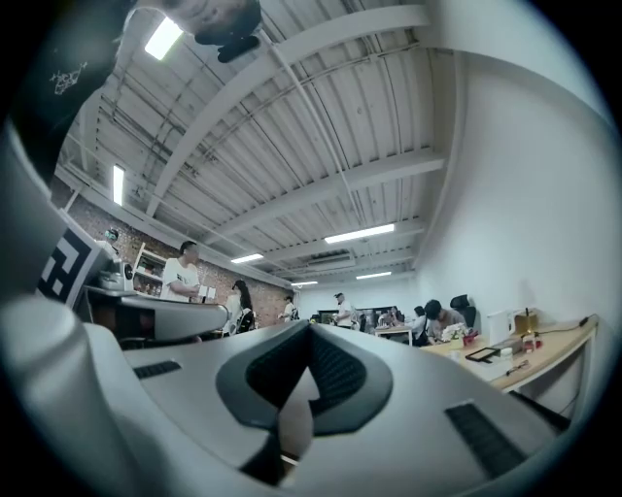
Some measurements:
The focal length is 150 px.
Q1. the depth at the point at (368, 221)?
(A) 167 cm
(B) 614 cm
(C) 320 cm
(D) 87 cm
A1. C

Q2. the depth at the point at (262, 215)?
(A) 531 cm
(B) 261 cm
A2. B

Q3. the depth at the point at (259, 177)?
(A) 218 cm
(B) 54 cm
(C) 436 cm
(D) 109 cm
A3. A

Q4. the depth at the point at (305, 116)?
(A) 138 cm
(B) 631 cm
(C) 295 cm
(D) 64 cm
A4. A

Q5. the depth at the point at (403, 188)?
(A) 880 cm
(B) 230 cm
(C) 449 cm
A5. B

